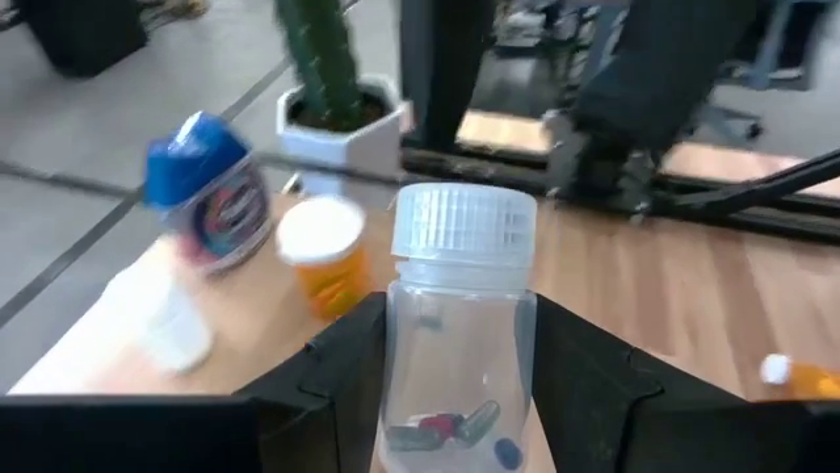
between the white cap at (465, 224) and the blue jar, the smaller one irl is the white cap.
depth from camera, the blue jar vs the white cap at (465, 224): farther
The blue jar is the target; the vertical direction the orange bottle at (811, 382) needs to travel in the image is up.
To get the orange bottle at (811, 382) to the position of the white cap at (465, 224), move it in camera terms 13.2 inches left, 5.1 inches up and 11.1 inches back.
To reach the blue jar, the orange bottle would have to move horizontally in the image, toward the left.
